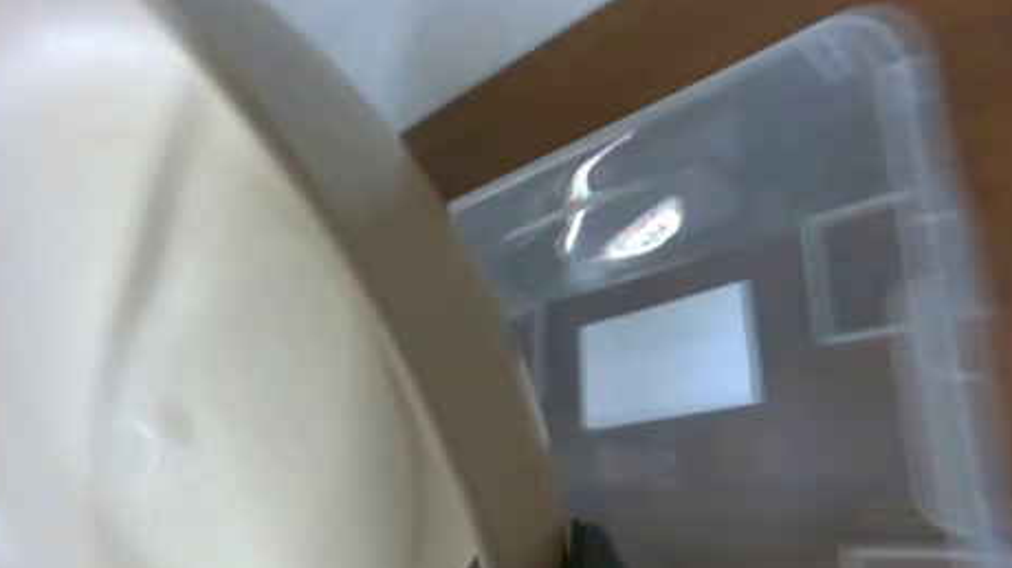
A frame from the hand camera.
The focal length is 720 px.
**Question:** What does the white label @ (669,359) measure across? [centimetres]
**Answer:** 7.0 centimetres.

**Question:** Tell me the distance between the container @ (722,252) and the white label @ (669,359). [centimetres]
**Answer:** 7.3 centimetres.

